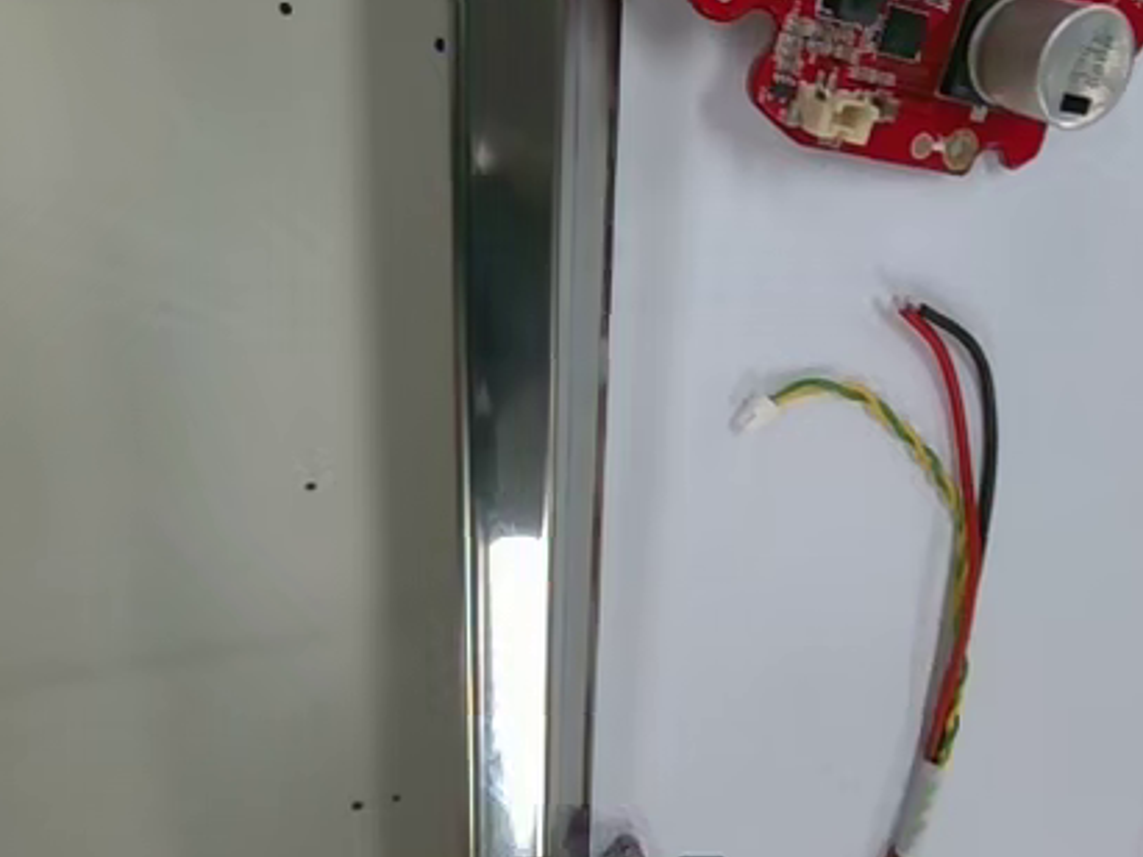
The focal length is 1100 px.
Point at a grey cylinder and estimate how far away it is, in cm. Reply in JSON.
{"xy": [1049, 59], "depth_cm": 13.9}
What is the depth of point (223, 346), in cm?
14.4
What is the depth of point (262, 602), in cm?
16.0
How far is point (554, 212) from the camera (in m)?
0.133
